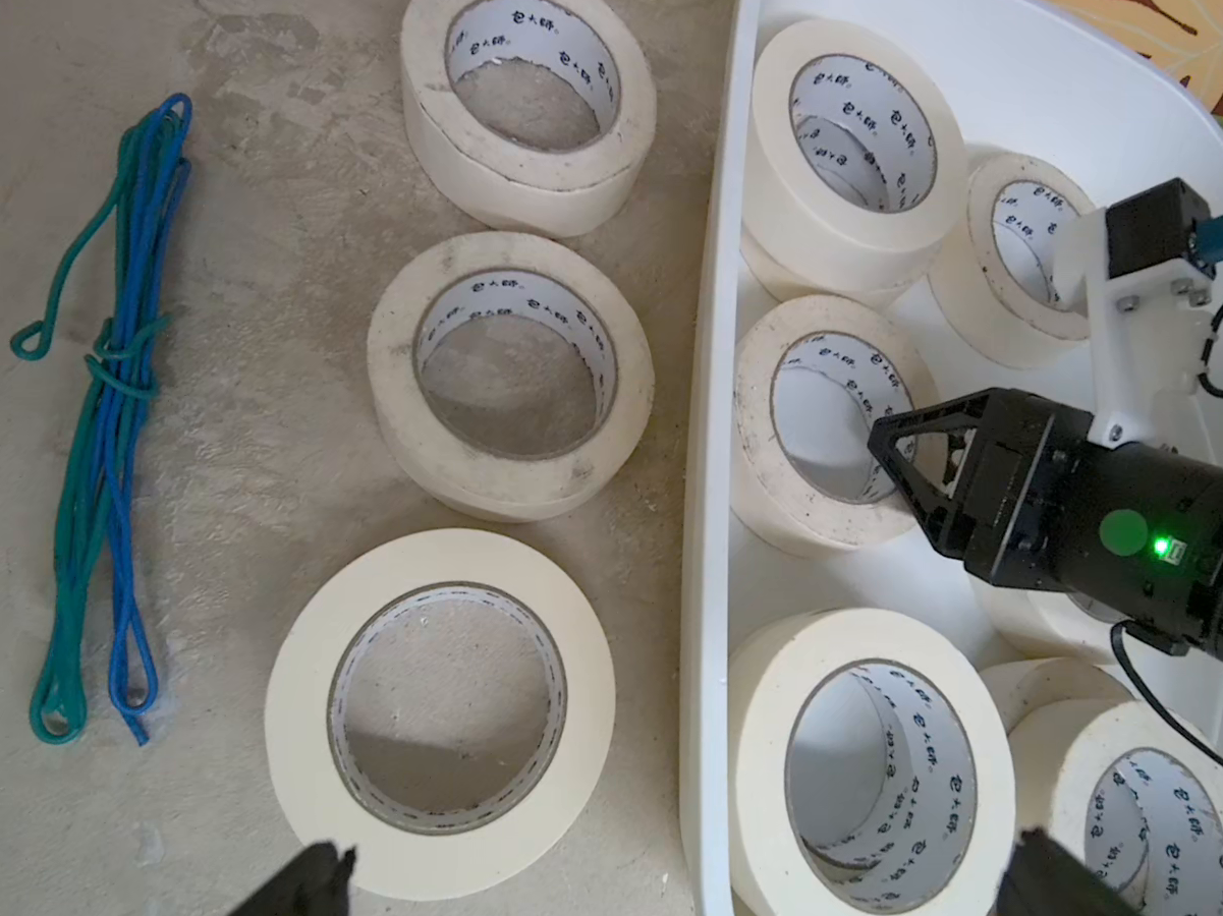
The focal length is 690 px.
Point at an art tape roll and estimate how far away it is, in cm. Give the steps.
Pixel: (490, 11)
Edge pixels: (402, 98), (655, 98)
Size in the image = 655 - 402 = 253 px
Actual size ≈ 11.4 cm
Distance from the camera = focal length * actual size / size in the image = 690 * 11.4 / 253 = 31.1 cm
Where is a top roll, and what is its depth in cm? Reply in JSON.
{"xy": [856, 164], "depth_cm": 38.1}
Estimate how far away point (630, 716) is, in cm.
29.6
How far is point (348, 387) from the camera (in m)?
0.290
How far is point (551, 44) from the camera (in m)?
0.346
